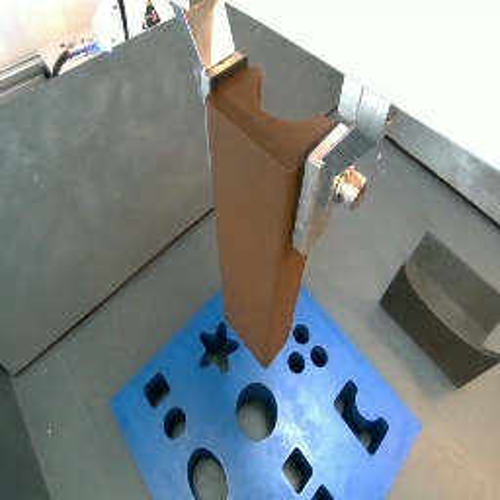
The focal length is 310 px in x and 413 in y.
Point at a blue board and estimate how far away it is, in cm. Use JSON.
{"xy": [389, 461], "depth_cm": 29.2}
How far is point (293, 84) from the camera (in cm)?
54.5
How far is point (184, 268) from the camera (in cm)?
44.1
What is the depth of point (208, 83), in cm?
13.1
